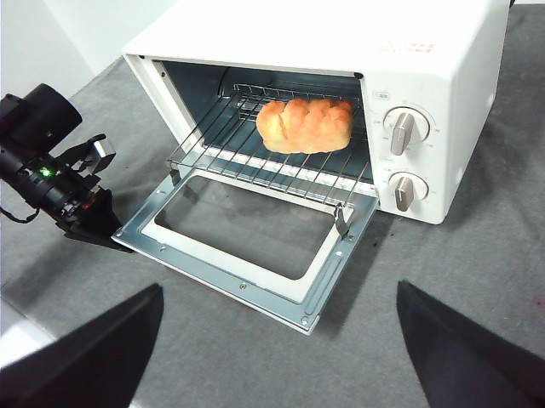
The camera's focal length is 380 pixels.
Give me the depth of the oven located at (345,34). Give it in centimeters. Approximately 32.1 cm
Give me the depth of pixel (482,235). Give it in centimeters. Approximately 39.4 cm
Give me the depth of pixel (334,127). Give it in centimeters. Approximately 39.0 cm
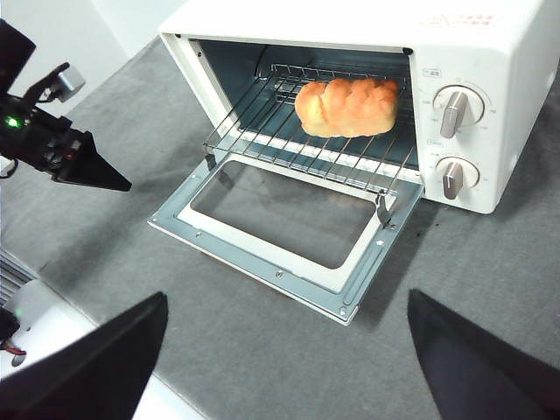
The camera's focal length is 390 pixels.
Give me the depth of the oven located at (490,52). Give it in centimeters. Approximately 25.0 cm
Give me the depth of pixel (395,400). Give it in centimeters. Approximately 32.8 cm
Give me the depth of pixel (225,37). Give it in centimeters. Approximately 38.5 cm
